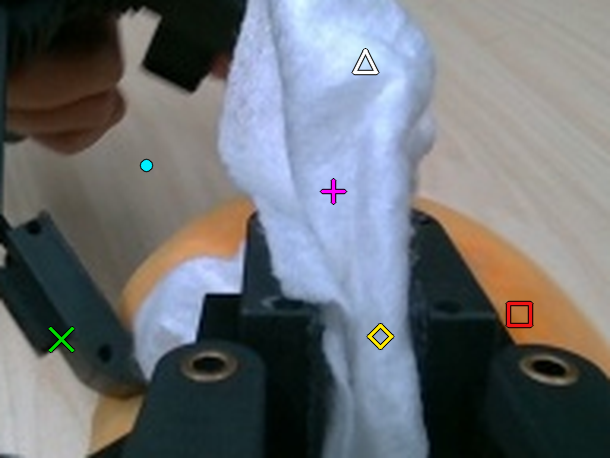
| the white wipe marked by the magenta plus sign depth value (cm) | 7.9 |
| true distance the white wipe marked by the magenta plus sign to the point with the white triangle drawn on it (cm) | 1.5 |
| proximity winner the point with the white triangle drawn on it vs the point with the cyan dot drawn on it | point with the white triangle drawn on it |
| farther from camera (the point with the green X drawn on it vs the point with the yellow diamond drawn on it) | point with the green X drawn on it |
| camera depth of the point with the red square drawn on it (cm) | 11.3 |
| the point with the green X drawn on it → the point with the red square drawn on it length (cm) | 8.3 |
